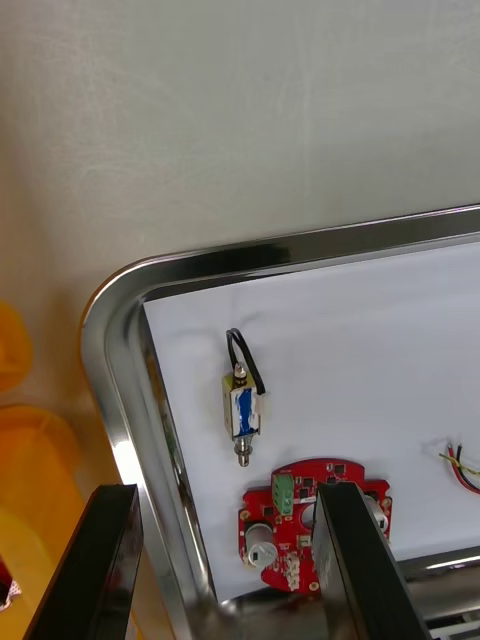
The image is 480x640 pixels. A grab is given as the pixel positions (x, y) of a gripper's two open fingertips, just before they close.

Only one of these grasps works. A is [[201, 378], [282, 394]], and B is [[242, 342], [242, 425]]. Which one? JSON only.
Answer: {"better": "A", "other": "finger_hits_object"}

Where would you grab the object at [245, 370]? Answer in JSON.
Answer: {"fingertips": [[197, 402], [281, 404]]}

